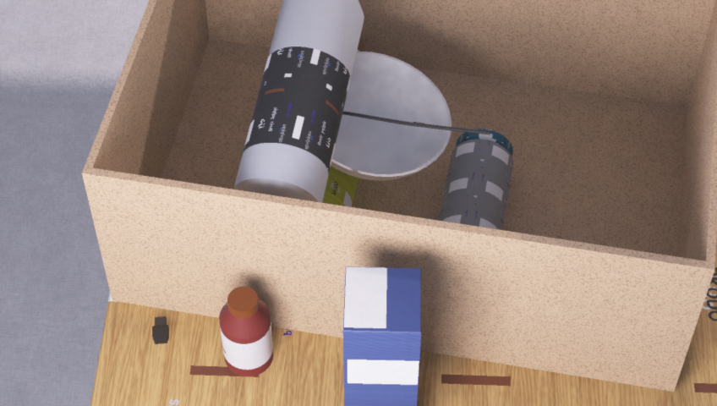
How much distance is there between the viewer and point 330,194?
5.165 ft

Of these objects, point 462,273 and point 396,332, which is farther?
point 462,273

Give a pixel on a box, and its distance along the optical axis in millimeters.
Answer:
(381, 336), 1338 millimeters

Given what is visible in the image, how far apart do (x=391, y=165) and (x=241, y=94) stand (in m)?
0.26

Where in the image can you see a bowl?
(386, 141)

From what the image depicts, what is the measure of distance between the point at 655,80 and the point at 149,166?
1.956 ft

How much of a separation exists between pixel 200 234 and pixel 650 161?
554 millimetres

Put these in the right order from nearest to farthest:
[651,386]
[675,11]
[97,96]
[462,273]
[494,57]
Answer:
[462,273]
[651,386]
[675,11]
[494,57]
[97,96]

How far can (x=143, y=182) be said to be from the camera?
55.56 inches

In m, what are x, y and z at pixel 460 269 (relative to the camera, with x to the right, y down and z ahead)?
(0.098, 0.064, 1.425)

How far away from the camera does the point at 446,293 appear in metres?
1.46

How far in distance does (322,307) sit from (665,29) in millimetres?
508

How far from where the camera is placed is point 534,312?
1.46 meters

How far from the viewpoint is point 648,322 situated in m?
1.44

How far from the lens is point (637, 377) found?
4.976ft

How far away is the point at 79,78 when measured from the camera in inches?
116.65

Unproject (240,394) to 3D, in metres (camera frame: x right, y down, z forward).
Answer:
(-0.121, 0.197, 1.523)

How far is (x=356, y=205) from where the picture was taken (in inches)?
65.64

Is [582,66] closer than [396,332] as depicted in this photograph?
No
